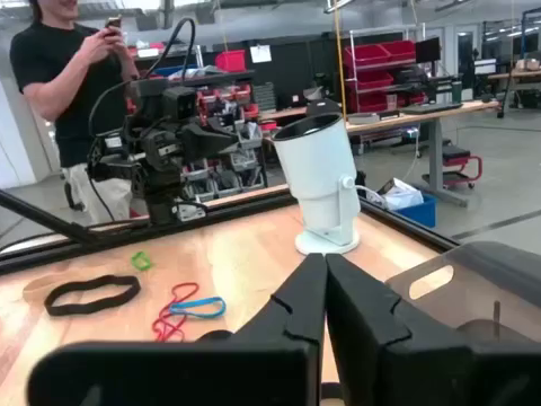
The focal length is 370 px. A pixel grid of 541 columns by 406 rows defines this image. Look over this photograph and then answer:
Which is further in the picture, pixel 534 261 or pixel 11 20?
pixel 11 20

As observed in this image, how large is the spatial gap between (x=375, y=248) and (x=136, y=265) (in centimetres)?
39.0

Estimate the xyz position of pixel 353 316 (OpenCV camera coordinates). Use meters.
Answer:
(0.017, 0.023, 0.073)

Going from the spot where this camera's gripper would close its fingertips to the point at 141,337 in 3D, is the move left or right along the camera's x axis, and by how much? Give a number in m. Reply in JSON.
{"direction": "left", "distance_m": 0.163}

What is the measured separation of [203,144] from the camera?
0.578 metres

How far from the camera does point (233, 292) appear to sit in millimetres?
483

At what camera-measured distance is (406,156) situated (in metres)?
4.342

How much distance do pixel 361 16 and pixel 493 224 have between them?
375.3 cm

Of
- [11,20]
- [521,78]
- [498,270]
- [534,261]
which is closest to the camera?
[534,261]

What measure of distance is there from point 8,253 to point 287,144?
616 mm

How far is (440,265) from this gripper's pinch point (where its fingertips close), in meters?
0.258

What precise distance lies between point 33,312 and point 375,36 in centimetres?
544.5

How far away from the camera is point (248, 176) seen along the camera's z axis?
7.949 ft

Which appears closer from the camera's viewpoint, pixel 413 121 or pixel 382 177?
pixel 413 121

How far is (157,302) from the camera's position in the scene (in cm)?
49.0

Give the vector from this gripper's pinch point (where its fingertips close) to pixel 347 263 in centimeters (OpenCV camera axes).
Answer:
(0.5, -0.3, -1.3)

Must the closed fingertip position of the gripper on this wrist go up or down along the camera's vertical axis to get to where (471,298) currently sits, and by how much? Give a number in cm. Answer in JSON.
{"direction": "down", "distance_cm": 7.4}

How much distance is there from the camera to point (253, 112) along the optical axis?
7.610ft

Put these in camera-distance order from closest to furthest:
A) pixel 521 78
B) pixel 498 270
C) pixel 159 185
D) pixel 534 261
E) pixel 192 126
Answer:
pixel 534 261
pixel 498 270
pixel 192 126
pixel 159 185
pixel 521 78

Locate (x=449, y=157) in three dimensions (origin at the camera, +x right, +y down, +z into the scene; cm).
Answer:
(158.5, -40.4, 314.8)

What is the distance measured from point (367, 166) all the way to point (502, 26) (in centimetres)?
309.7

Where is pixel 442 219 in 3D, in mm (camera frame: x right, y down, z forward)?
(1270, 121, 2622)

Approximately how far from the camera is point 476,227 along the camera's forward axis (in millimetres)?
2394

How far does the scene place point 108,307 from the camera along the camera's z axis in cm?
49.7

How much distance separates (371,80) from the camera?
485.5cm

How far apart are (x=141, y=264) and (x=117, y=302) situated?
122mm
